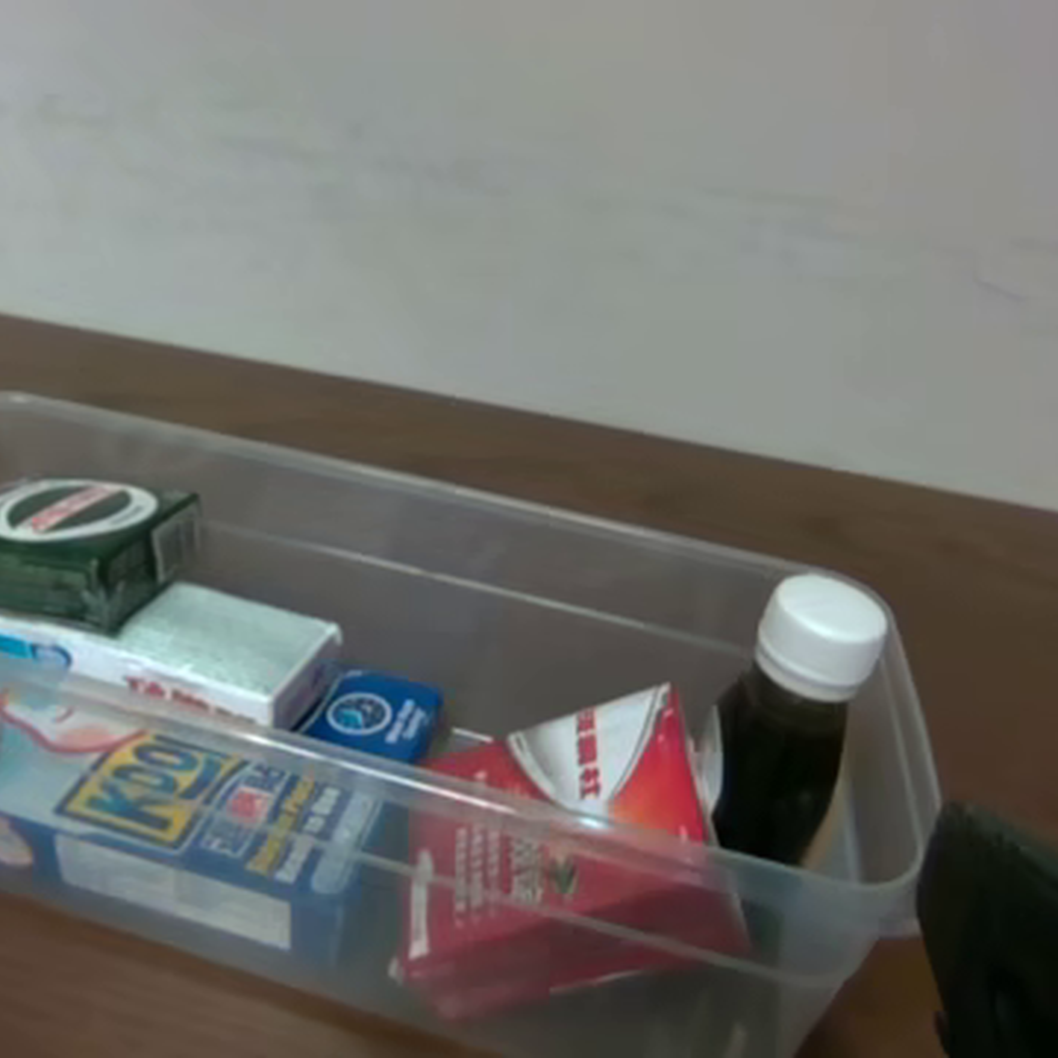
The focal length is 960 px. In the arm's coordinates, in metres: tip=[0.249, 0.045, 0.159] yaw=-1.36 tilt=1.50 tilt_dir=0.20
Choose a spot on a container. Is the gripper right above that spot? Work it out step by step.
Container: at (401, 501)
Spot straight below the gripper: below the image
Offset right in the image ≈ -0.012 m
Offset up in the image ≈ 0.212 m
Image right, in the arm's axes = (cos(yaw), sin(yaw)) = (cos(-1.36), sin(-1.36)) = (0.209, -0.978)
Image up, in the arm's axes = (-sin(yaw), cos(yaw)) = (0.978, 0.209)
Move = offset right × image right + offset up × image up = -0.012 × (0.209, -0.978) + 0.212 × (0.978, 0.209) = (0.205, 0.056) m
New position = tip + move = (0.249, 0.045) + (0.205, 0.056) = (0.454, 0.101) m
Distance to move = √(0.205² + 0.056²) = 0.213 m
Lined up (within 0.02 m)? 0.213 ≥ 0.02, so no
